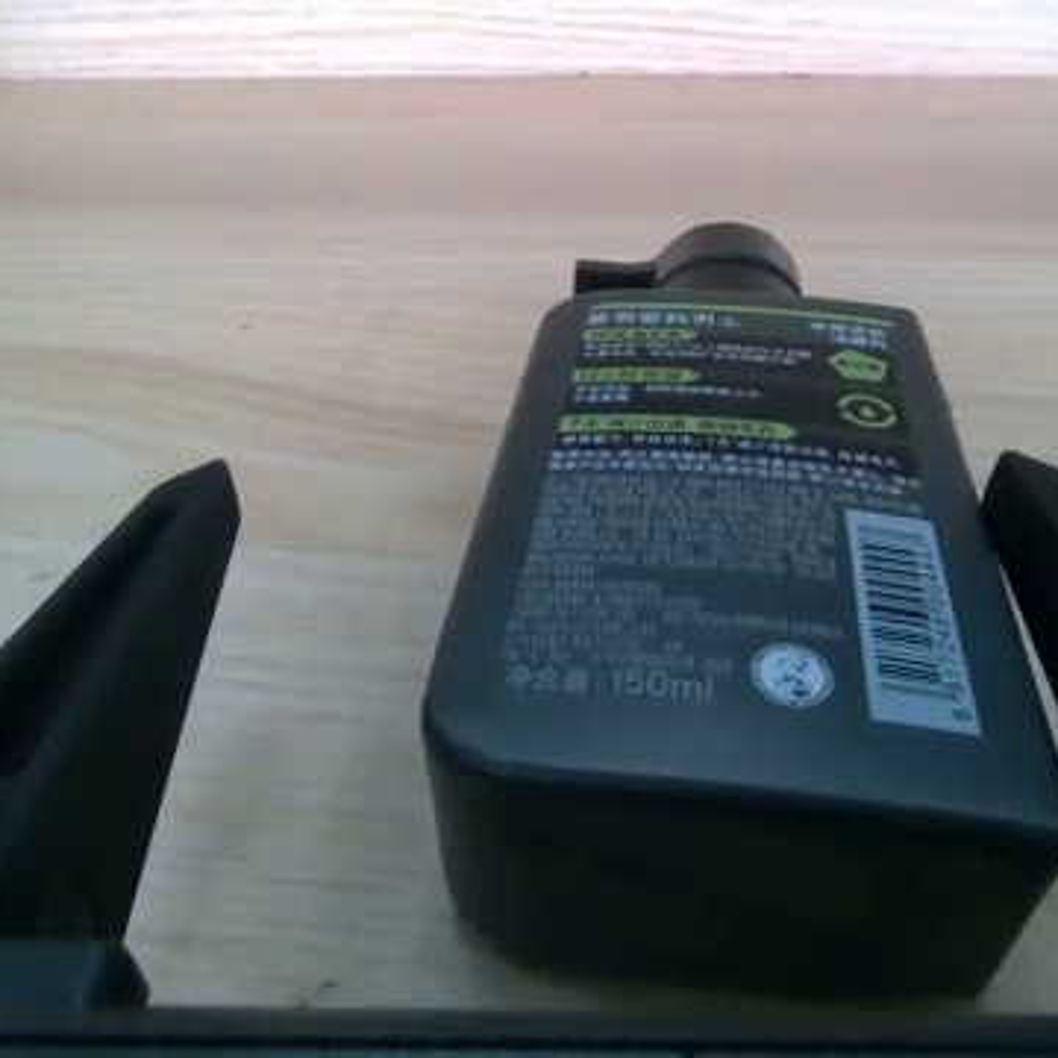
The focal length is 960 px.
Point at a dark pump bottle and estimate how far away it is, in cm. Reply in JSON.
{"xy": [745, 774], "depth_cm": 8.8}
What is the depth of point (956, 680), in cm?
9.5
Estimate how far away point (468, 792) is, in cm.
9.4
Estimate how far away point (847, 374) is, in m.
0.14
